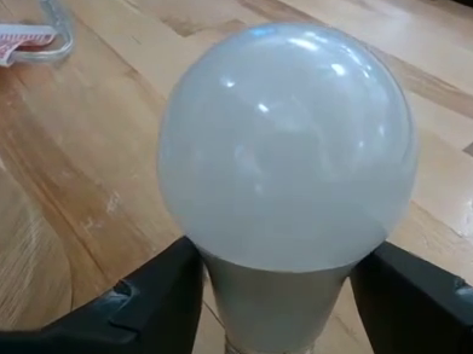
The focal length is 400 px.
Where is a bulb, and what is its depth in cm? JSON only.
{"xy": [290, 148], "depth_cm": 6.7}
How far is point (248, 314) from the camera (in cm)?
8.8
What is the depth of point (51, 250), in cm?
13.3
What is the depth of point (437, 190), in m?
0.182
